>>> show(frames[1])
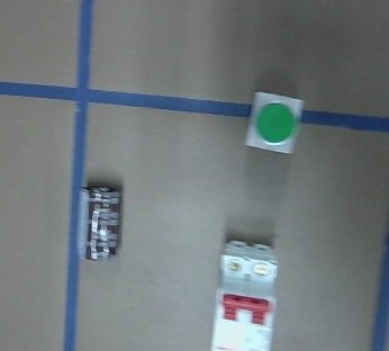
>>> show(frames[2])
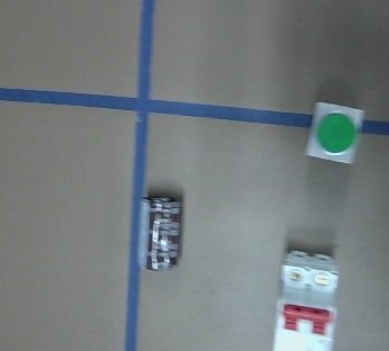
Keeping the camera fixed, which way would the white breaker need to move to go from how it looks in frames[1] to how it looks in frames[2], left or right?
right
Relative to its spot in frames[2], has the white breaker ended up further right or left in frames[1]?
left
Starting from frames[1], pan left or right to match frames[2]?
left
